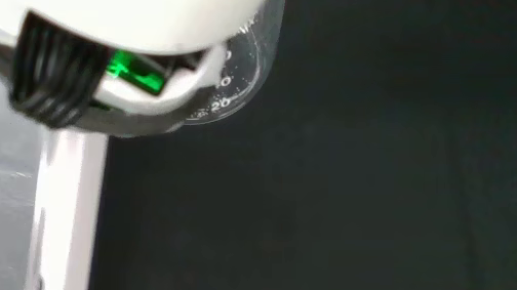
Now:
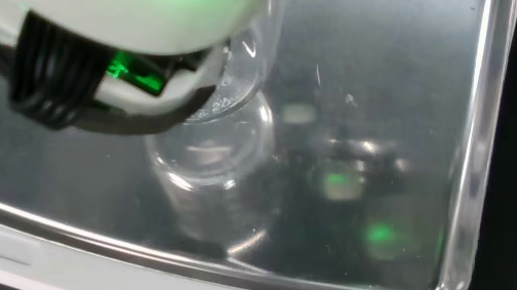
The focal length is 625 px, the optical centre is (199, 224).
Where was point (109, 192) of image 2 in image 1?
out of view
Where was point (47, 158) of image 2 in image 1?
out of view
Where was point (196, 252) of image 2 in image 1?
out of view
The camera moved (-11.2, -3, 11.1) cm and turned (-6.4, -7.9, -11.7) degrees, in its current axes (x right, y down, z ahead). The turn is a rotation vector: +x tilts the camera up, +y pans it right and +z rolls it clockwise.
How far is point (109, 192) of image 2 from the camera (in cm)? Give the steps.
Match in image 1: out of view, so can't triangulate
Estimated depth ≈ 20.7 cm
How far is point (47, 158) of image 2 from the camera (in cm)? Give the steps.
Match in image 1: out of view, so can't triangulate
Estimated depth ≈ 21.3 cm
